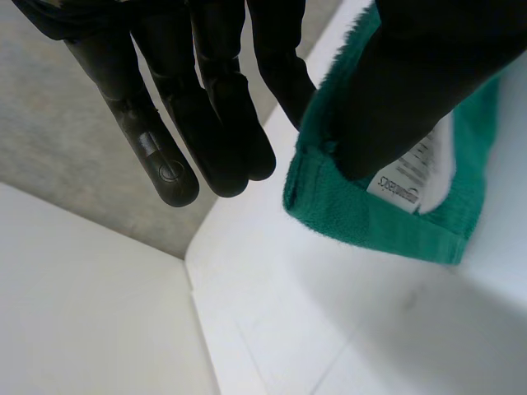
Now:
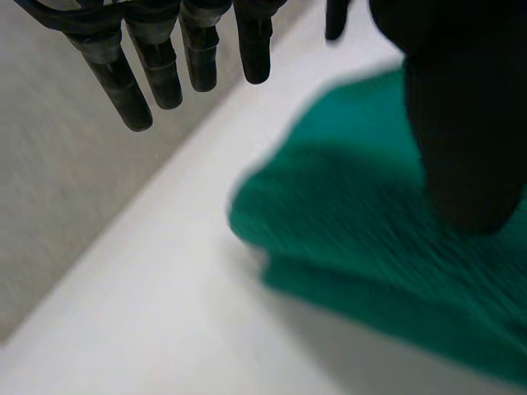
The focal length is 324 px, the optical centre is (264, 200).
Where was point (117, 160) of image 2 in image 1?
[255, 80]
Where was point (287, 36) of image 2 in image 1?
out of view
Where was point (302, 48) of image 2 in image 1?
out of view
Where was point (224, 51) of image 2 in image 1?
out of view
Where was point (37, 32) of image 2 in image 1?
out of view
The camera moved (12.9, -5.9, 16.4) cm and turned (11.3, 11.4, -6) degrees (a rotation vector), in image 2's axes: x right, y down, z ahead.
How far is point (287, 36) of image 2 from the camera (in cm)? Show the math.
Match in image 1: out of view, so can't triangulate
Depth ≈ 73.2 cm
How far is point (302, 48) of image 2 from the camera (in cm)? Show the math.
Match in image 1: out of view, so can't triangulate
Depth ≈ 57.1 cm
